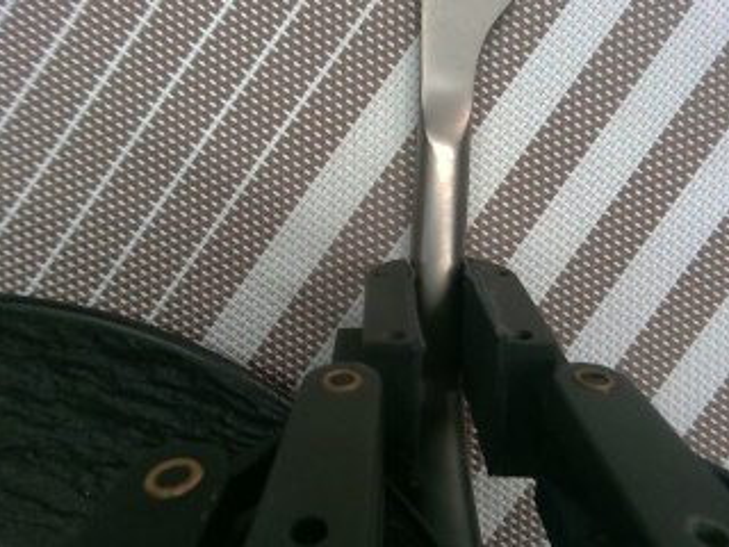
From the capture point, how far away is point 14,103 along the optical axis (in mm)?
111

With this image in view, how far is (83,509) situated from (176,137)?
75 mm

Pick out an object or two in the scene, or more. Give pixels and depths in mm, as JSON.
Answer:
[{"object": "striped placemat", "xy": [709, 229], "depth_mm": 110}, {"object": "black plate", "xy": [33, 399], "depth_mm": 95}]

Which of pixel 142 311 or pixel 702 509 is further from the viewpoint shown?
pixel 142 311

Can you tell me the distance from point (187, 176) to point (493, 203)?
68mm

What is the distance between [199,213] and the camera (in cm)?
11.1

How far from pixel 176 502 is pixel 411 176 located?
73mm

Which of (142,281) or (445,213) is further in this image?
(142,281)

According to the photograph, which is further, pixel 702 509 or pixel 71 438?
pixel 71 438

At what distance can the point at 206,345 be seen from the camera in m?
0.11

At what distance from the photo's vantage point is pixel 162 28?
10.9 cm

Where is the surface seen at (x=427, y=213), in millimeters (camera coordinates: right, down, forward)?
(12, -11, 90)

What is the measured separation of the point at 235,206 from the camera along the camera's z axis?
111 mm

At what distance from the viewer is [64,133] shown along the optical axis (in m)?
0.11

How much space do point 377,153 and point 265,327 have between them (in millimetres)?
46

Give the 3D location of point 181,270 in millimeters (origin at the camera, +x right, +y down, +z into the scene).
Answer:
(-40, -1, 112)

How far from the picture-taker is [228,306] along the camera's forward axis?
0.368 feet

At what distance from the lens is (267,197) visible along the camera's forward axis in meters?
0.11
